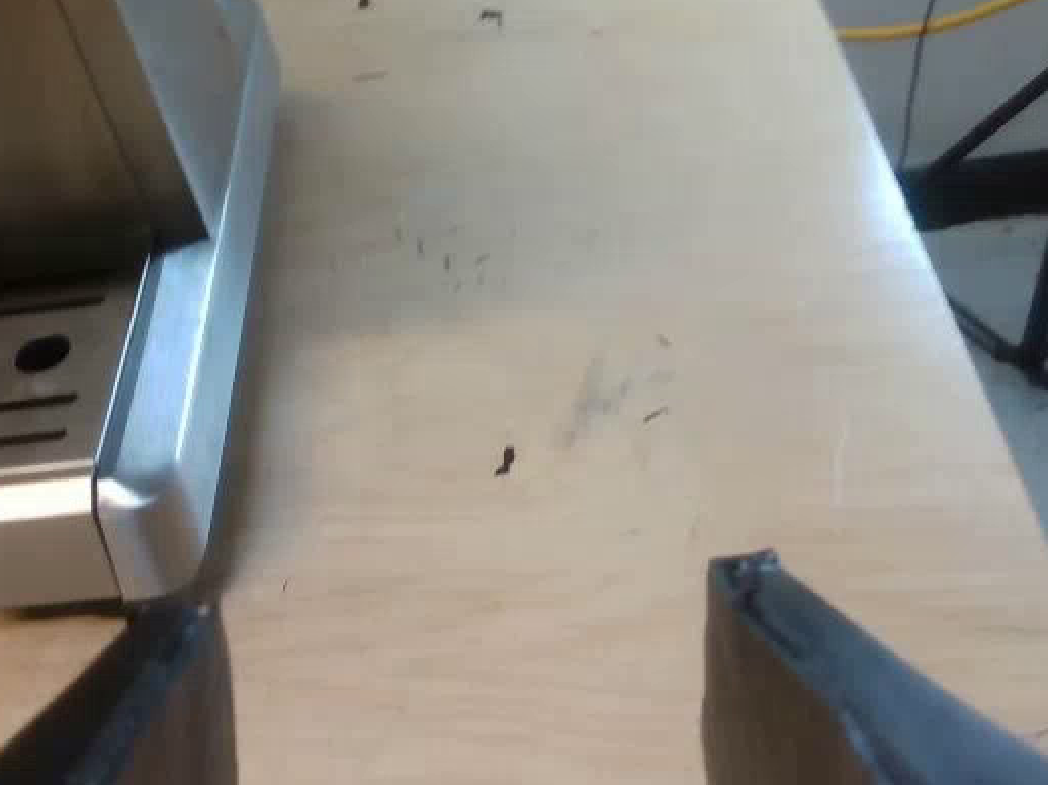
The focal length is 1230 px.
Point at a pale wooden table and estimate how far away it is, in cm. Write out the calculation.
Position in the image: (587, 286)
Endpoints: (249, 390), (961, 353)
Apparent size = √((961 − 249)² + (390 − 353)²) = 713 px
Real size ≈ 25.9 cm
Depth = focal length × real size ÷ apparent size = 1230 × 25.9 ÷ 713 = 44.7 cm
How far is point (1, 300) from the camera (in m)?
0.45
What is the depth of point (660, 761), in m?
0.35
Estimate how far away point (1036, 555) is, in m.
0.38
